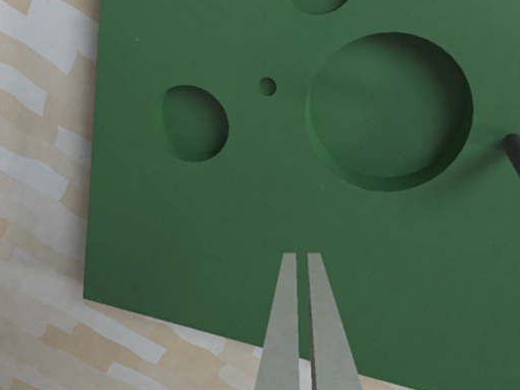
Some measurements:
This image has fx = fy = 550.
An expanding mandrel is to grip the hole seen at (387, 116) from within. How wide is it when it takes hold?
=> 5 centimetres
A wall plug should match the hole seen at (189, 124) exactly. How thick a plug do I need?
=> 3 centimetres
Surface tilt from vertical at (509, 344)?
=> 90 deg
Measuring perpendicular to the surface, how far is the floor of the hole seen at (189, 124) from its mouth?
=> 1 centimetre
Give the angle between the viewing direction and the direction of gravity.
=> 28 deg
